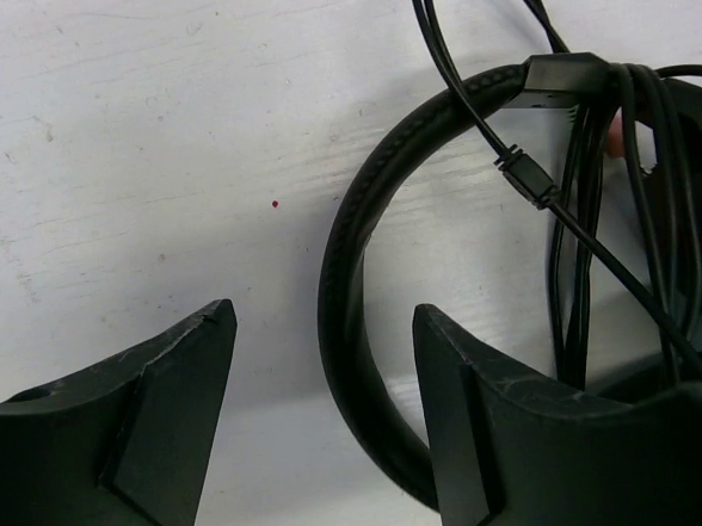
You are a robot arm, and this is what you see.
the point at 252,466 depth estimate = 0.189 metres
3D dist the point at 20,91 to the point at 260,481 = 0.179 metres
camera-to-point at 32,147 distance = 0.174 metres
